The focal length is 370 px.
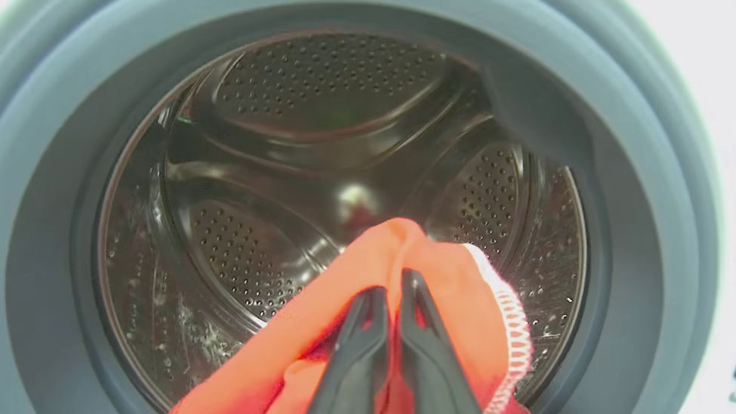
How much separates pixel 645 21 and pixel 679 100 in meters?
0.035

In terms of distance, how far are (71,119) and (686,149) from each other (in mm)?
250

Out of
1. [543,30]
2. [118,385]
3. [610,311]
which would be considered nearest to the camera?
[543,30]

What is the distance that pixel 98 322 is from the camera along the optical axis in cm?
23.0

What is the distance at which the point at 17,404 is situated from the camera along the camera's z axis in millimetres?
168

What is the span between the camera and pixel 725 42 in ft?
0.442

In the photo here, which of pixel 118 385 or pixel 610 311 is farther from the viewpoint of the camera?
pixel 118 385

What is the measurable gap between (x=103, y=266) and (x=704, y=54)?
327mm

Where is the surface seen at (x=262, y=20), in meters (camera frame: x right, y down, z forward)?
(-0.038, -0.067, 0.142)

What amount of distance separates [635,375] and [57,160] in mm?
289

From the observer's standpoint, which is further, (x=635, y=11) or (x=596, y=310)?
(x=596, y=310)

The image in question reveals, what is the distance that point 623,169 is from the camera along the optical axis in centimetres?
14.6

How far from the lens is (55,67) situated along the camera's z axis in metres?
0.138

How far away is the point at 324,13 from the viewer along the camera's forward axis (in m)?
0.139

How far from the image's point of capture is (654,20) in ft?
0.443

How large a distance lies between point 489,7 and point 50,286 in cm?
24.0

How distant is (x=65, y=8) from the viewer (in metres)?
0.132

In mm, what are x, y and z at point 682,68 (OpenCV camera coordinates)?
(123, -55, 139)

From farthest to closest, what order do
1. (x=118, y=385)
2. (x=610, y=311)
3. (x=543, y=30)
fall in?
(x=118, y=385), (x=610, y=311), (x=543, y=30)

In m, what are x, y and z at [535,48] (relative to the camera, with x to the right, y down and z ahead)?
(0.060, -0.057, 0.133)

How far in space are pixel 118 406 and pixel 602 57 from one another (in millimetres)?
313

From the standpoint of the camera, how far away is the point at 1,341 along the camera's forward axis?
0.533 ft

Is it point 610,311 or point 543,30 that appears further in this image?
point 610,311
